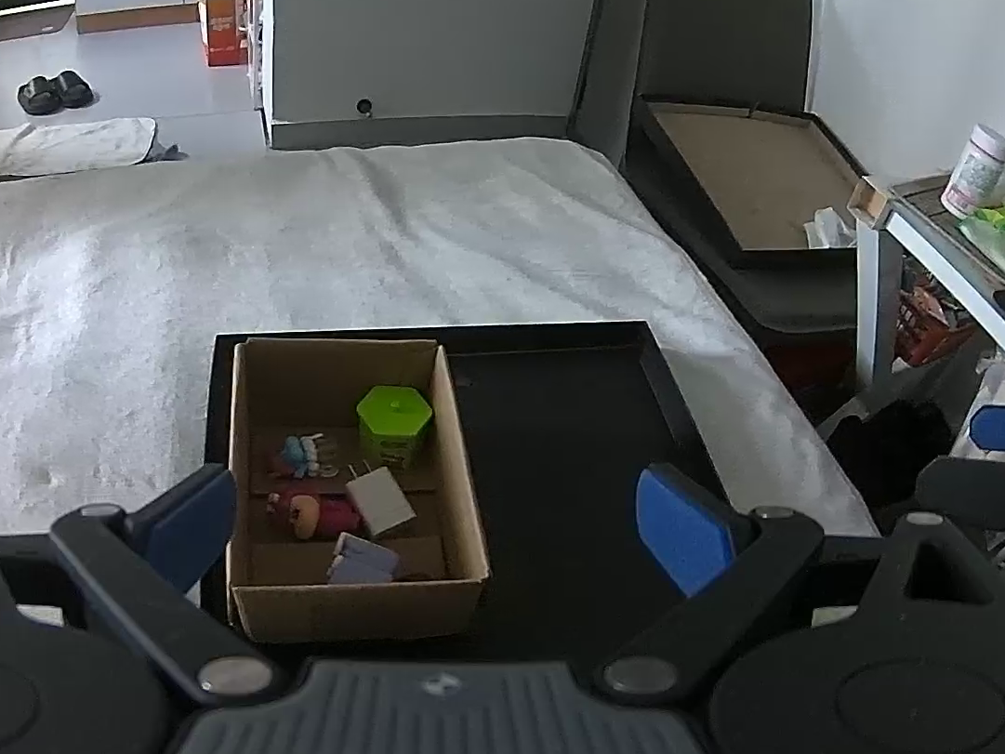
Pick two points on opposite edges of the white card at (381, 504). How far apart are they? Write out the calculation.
Real span ≈ 4.4 cm
Endpoints: (364, 474), (395, 527)
Apparent span = √((395 − 364)² + (527 − 474)²) = 61 px
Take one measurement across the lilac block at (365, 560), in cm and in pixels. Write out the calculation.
Real span ≈ 4.2 cm
Endpoints: (332, 560), (400, 560)
Apparent span = 400 − 332 = 68 px
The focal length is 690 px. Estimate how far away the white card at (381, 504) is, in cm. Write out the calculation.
Distance from the camera = focal length × real span / apparent span = 690 × 4.4 / 61 = 49.8 cm
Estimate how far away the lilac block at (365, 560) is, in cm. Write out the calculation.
Distance from the camera = focal length × real span / apparent span = 690 × 4.2 / 68 = 42.6 cm
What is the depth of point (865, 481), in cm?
81.7
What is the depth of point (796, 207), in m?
0.918
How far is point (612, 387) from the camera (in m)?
0.615
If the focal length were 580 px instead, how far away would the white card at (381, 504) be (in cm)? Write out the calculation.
Distance from the camera = focal length × real span / apparent span = 580 × 4.4 / 61 = 41.8 cm
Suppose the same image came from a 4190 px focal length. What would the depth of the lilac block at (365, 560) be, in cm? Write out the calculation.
Distance from the camera = focal length × real span / apparent span = 4190 × 4.2 / 68 = 258.8 cm
